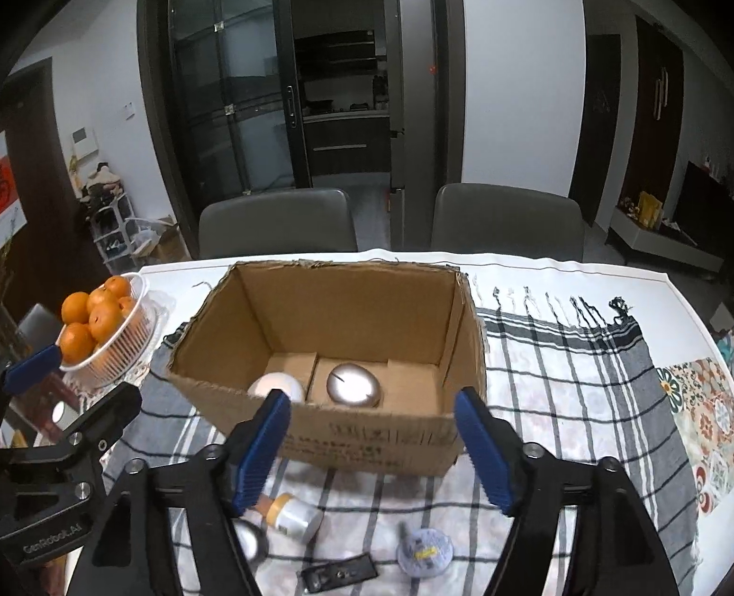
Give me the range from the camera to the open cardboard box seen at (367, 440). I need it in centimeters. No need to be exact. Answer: Roughly 18 cm.
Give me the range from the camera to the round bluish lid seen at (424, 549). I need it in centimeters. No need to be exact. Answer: Roughly 18 cm.
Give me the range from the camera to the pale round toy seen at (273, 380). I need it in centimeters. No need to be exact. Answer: Roughly 29 cm.
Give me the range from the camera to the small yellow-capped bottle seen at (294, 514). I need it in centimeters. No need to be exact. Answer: Roughly 19 cm.
